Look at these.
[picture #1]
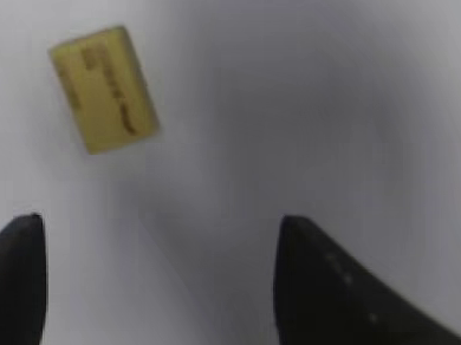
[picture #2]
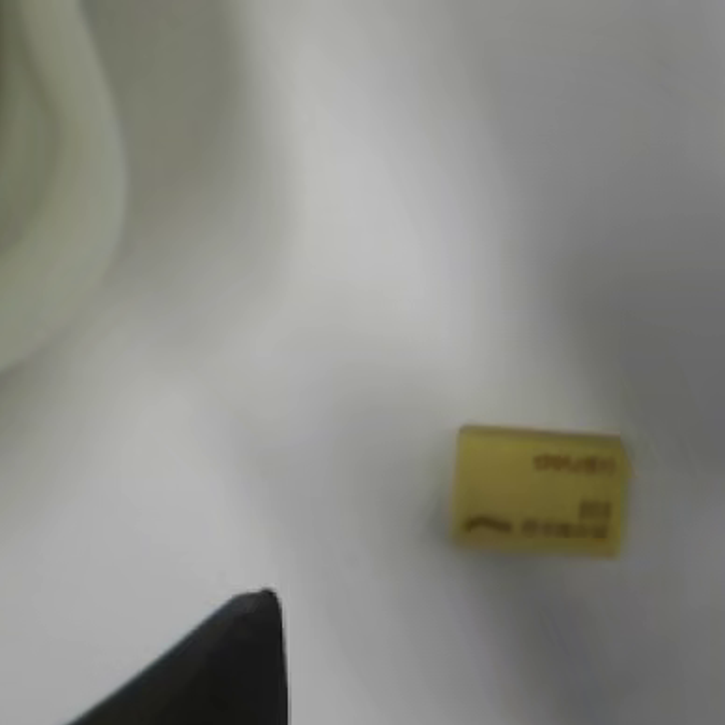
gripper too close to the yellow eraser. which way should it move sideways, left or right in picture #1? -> right
